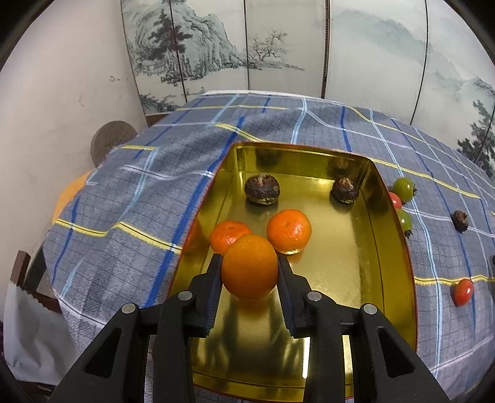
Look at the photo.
Pushing the green fruit seen at 404,188 over toward the round grey stone disc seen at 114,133: left or right, camera view?

left

Suppose someone exchanges the positions of the round grey stone disc and the green fruit seen at 404,188; where would the green fruit seen at 404,188 sit relative to the round grey stone disc in the photo, left or right?

left

If a flash went off at the camera, which object would its light reach last, the orange seen at 250,265 or the round grey stone disc?

the round grey stone disc

